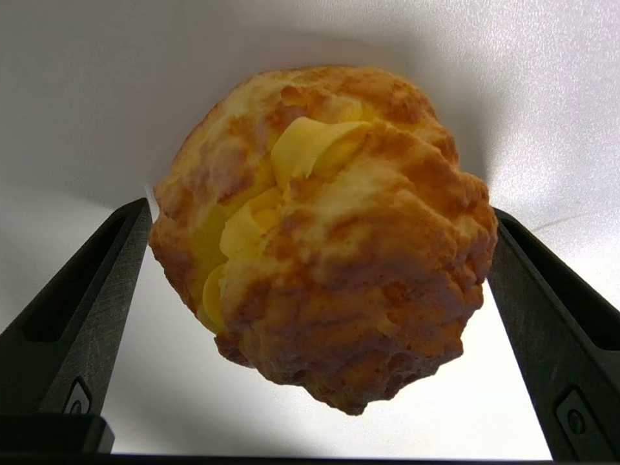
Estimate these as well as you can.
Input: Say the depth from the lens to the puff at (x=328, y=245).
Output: 7.1 cm.
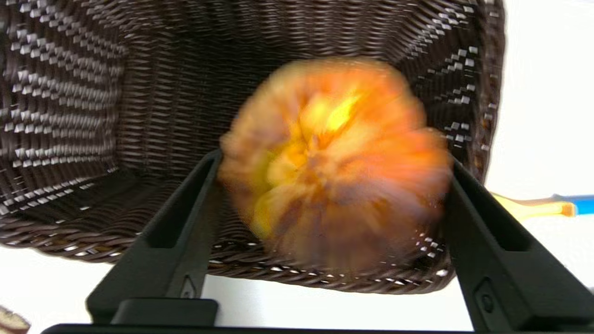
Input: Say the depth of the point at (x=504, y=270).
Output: 7.8 cm.
